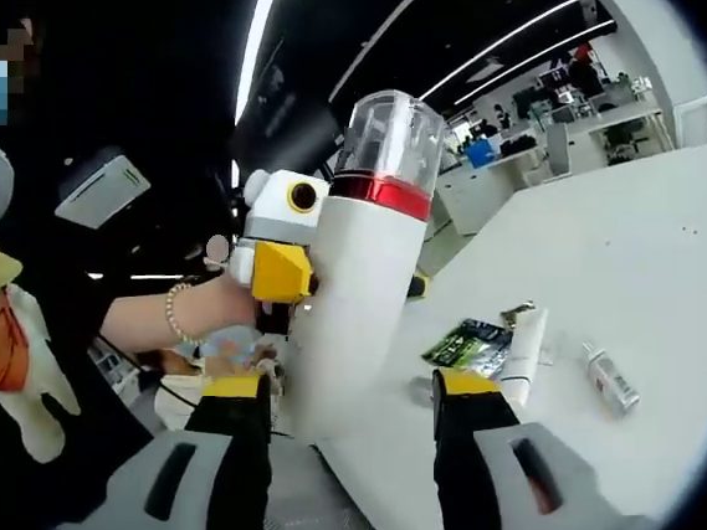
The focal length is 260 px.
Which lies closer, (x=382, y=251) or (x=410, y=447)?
(x=382, y=251)

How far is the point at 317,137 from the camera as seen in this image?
1.944ft

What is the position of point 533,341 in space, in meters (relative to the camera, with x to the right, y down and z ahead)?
(0.246, 0.107, 0.286)

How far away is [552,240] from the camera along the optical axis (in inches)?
19.70

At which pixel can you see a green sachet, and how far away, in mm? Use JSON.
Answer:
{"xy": [470, 344], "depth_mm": 397}

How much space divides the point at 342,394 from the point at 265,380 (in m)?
0.034

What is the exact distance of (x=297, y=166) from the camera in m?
0.711

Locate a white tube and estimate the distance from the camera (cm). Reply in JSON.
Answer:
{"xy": [526, 354], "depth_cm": 27.3}

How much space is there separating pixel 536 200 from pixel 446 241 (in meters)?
2.631

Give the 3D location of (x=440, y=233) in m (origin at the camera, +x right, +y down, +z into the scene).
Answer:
(1.301, -0.460, 3.763)

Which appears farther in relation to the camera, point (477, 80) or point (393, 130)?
point (477, 80)

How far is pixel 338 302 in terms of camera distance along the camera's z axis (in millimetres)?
99

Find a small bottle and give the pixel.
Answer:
[609, 379]

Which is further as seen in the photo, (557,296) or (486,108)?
(486,108)

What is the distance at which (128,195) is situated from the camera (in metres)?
2.021

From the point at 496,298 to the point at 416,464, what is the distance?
1.160 feet

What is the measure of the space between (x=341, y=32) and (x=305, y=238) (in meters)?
3.114

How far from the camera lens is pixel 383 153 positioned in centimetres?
9.4

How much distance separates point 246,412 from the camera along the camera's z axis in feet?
0.230

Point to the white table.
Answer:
[652, 257]

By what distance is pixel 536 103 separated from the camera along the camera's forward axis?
3.578 m
